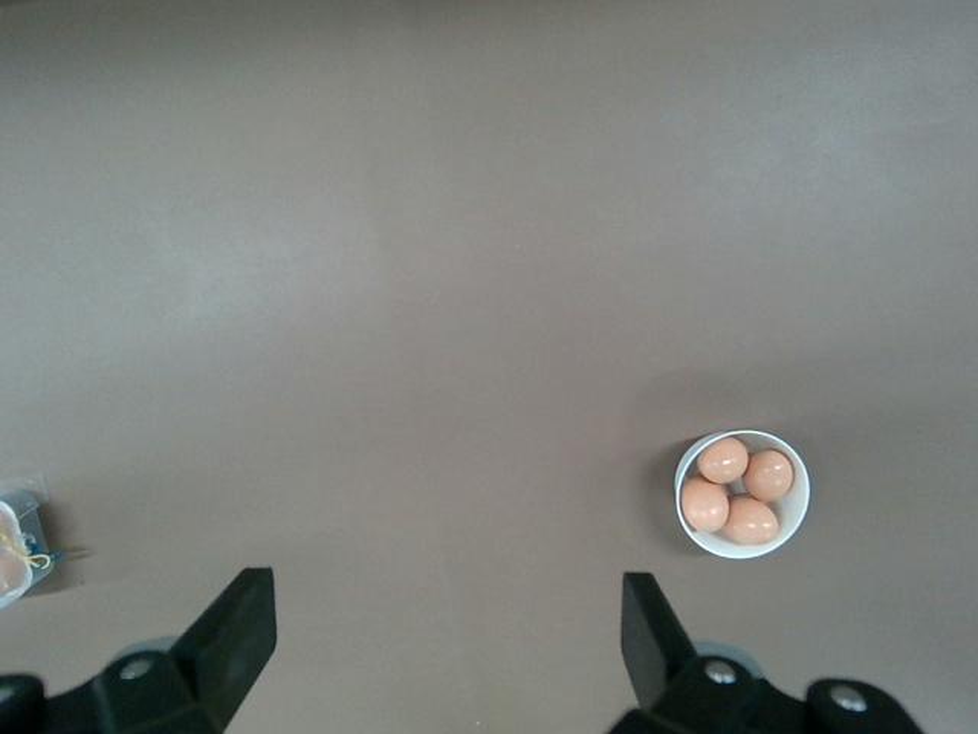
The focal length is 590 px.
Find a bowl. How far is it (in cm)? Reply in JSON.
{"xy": [789, 508], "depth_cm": 52.9}
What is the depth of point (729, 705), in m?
0.10
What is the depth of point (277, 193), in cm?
54.0
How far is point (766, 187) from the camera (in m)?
0.53
